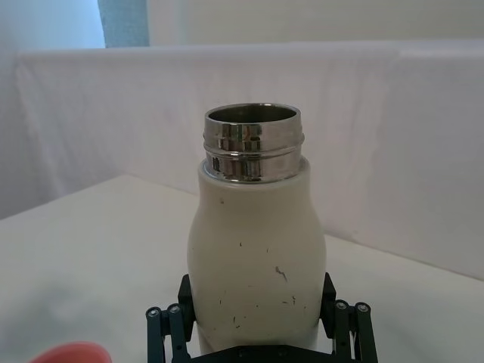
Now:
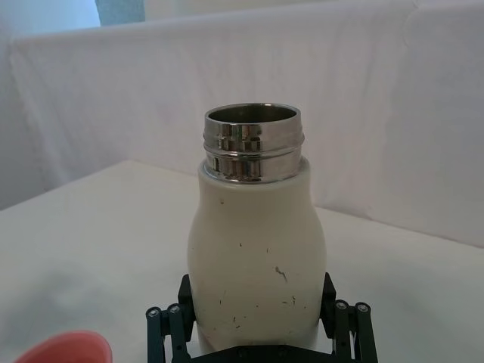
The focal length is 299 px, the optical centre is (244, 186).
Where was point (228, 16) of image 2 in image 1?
[227, 47]
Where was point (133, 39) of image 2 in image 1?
[136, 62]
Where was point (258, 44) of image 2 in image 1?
[254, 75]
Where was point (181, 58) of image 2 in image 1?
[181, 82]
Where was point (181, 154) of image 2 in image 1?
[178, 171]
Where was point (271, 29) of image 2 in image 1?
[266, 61]
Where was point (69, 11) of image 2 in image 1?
[75, 29]
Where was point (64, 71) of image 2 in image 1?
[68, 87]
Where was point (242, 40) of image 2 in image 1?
[239, 69]
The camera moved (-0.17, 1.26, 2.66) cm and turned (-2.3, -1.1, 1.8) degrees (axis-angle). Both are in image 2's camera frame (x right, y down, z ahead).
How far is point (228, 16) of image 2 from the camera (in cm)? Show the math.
Match in image 1: (227, 47)
Lens distortion: small
With the camera's turn undone = (227, 47) rotated by (2.3, 1.1, -1.8) degrees = (228, 33)
Parallax in y = 33 - 16 = 17 px
Pixels from centre = 33 - 186 = -153 px
Depth = (focal length * move down - pixels from centre * move ahead) / parallax = (299 * 1.26 - (-153) * 2.66) / 17 = (376.74 - (-406.98)) / 17 = 783.72 / 17 = 46.1 cm
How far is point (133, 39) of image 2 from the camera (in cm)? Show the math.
Match in image 1: (136, 62)
Lens distortion: small
With the camera's turn undone = (136, 62) rotated by (2.3, 1.1, -1.8) degrees = (137, 52)
Parallax in y = 52 - 39 = 13 px
Pixels from centre = 52 - 186 = -134 px
Depth = (focal length * move down - pixels from centre * move ahead) / parallax = (299 * 1.26 - (-134) * 2.66) / 13 = (376.74 - (-356.44)) / 13 = 733.18 / 13 = 56.4 cm
